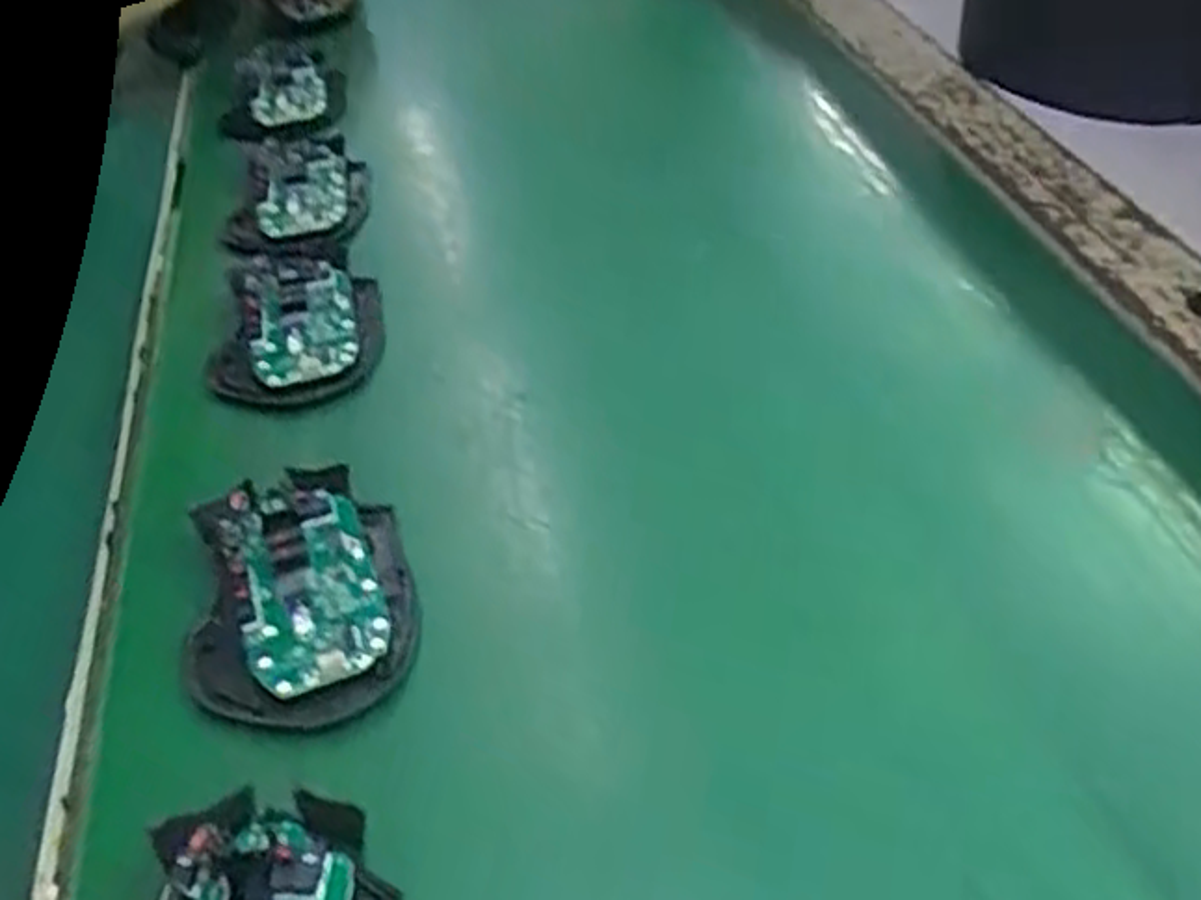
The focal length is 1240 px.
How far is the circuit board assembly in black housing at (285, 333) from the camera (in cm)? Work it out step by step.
Edges: (210, 355), (382, 355)
Real size ≈ 7.9 cm
Size in the image = 382 − 210 = 172 px
Depth = focal length × real size / size in the image = 1240 × 7.9 / 172 = 57.0 cm
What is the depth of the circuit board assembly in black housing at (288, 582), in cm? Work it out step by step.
Edges: (301, 467), (301, 732)
Real size ≈ 9.1 cm
Size in the image = 732 − 467 = 265 px
Depth = focal length × real size / size in the image = 1240 × 9.1 / 265 = 42.6 cm
